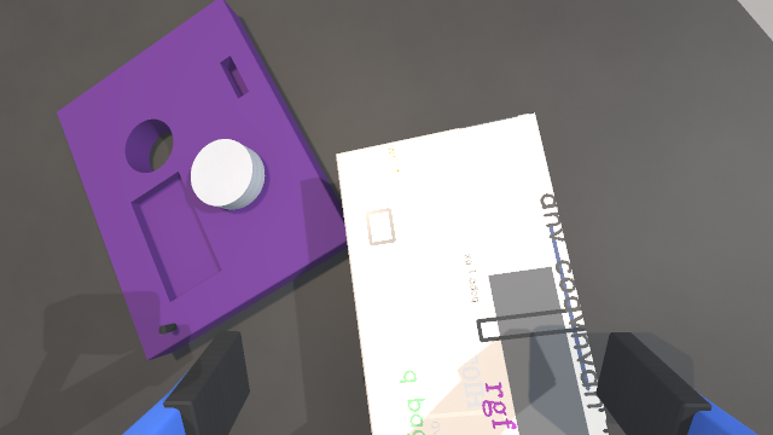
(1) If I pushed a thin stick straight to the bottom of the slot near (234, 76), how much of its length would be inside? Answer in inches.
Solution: About 0.3in.
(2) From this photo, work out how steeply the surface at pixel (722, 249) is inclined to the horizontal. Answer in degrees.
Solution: About 0 deg.
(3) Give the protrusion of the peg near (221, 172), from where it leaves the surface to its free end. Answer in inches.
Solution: About 0.5in.
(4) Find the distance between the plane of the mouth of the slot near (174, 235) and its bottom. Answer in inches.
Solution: About 0.2in.
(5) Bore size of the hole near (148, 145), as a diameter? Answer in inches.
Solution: About 1.3in.
